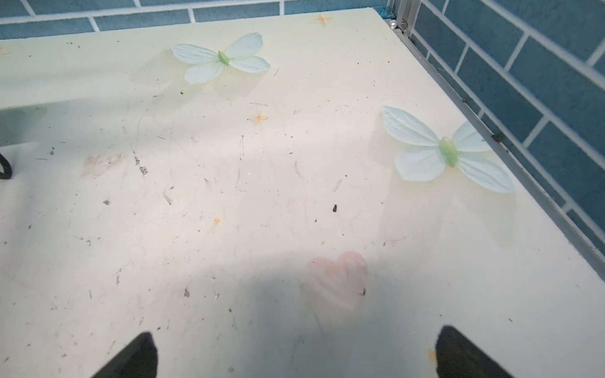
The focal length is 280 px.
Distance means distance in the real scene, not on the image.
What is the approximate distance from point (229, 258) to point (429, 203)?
5.60 inches

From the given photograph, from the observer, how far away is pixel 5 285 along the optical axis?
15.9 cm

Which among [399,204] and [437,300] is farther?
[399,204]

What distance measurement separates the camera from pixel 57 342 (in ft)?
0.472

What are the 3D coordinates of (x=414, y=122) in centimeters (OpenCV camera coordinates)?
(10.0, -5.6, 25.6)

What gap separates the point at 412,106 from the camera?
26.8 cm

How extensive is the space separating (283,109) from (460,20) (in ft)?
0.818

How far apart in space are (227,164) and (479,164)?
0.198 meters

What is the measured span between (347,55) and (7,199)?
325mm

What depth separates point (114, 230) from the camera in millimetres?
182

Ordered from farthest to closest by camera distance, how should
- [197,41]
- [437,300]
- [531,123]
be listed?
[197,41]
[531,123]
[437,300]

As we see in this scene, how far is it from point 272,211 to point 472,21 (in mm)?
313

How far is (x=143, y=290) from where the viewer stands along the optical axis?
0.161 metres

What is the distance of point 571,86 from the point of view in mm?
237

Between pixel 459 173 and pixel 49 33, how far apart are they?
501mm

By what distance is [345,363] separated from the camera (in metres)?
0.146

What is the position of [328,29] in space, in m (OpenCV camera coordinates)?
(0.033, -0.187, 0.351)

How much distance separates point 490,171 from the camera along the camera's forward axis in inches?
8.88

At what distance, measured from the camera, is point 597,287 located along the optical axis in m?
0.176

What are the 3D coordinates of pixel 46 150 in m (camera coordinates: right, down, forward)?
(-0.208, -0.030, 0.220)

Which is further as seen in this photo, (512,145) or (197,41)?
(197,41)

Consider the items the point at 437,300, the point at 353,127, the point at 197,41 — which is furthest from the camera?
the point at 197,41

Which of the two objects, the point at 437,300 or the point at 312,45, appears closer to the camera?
the point at 437,300
